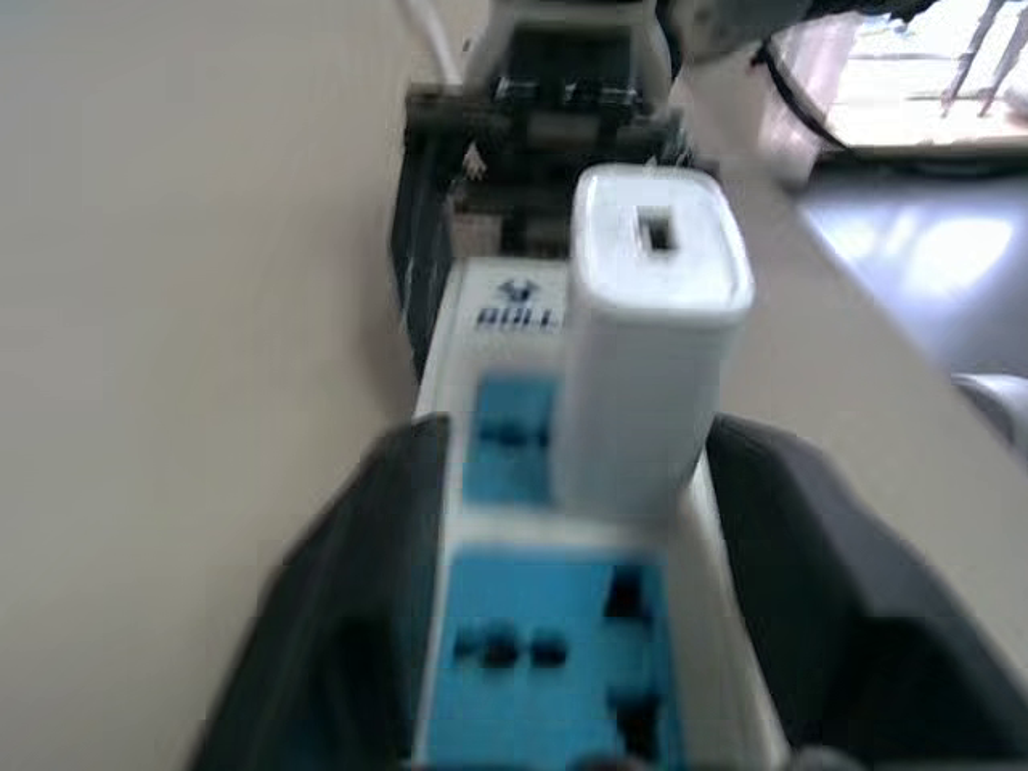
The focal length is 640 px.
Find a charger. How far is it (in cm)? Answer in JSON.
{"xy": [641, 368], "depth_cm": 8.4}
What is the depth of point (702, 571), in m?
0.099
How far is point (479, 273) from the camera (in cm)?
15.7
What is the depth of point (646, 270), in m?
0.087
